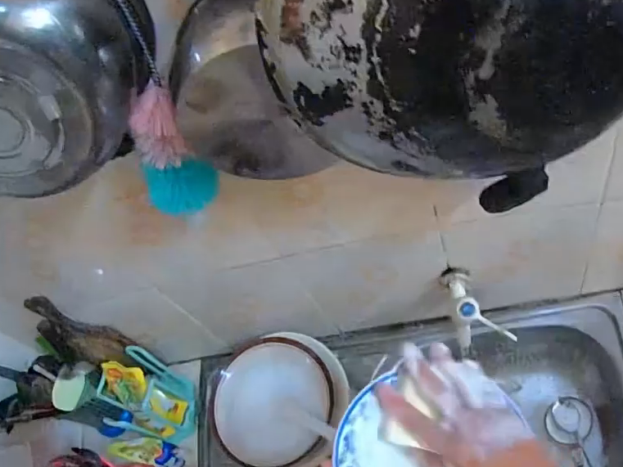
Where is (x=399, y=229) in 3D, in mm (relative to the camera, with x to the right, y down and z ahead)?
(104, -5, 597)

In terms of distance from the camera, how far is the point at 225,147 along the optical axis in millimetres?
384

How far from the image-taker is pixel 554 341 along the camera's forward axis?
76.6 centimetres

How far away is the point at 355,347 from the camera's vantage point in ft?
2.661

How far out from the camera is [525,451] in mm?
373

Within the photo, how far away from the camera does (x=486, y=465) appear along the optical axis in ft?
1.239

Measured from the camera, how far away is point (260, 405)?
716 millimetres

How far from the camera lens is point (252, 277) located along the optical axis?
0.690 metres

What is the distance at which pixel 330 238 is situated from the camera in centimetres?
61.7

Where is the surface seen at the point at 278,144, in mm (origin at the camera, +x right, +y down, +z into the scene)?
(-27, -66, 373)

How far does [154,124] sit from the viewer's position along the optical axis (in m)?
0.382
